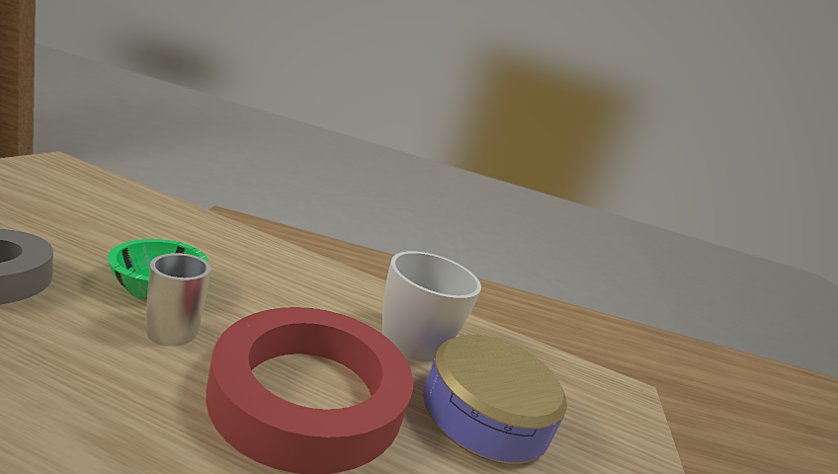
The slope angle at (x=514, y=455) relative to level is 90 deg.
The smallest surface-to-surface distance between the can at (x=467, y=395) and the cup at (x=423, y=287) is 0.7 cm.
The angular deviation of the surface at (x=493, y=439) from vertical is 0 deg.
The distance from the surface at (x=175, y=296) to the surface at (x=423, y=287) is 14.8 cm.
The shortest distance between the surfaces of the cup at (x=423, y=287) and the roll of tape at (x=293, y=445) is 1.8 cm.
